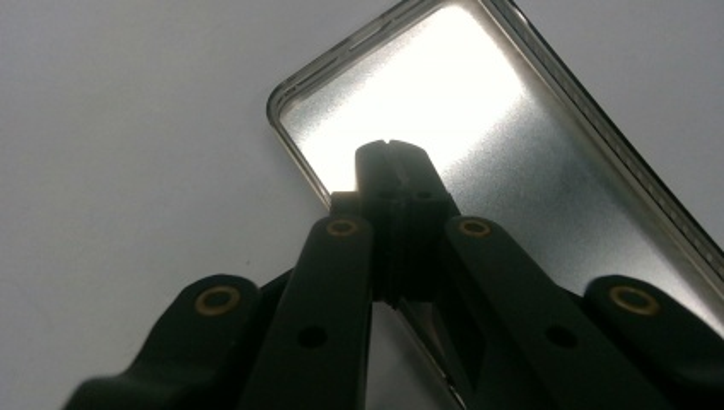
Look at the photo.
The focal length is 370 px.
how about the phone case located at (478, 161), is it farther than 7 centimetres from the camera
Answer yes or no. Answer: yes
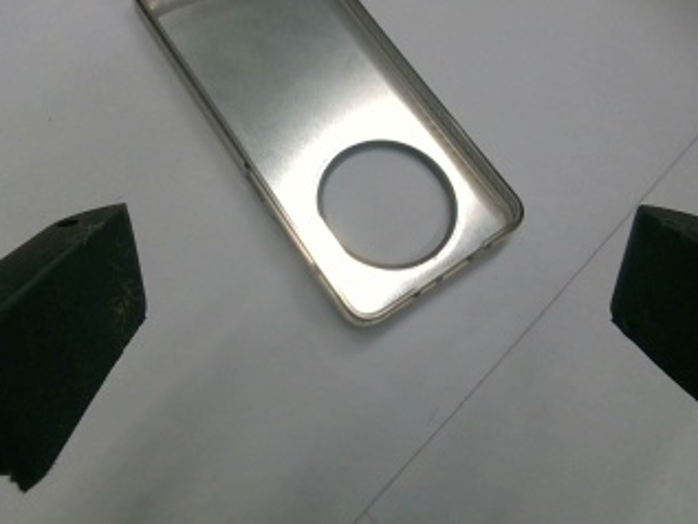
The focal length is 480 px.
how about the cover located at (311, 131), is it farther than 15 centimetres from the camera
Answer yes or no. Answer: yes
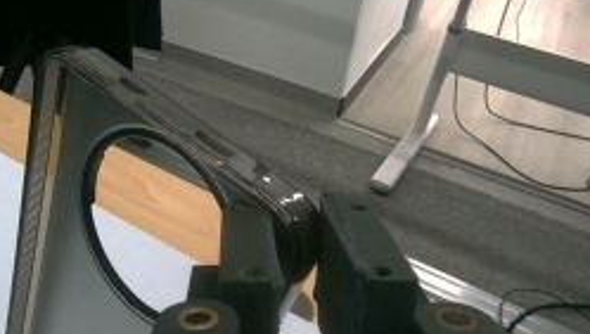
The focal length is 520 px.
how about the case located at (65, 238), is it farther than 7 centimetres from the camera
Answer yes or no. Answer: yes
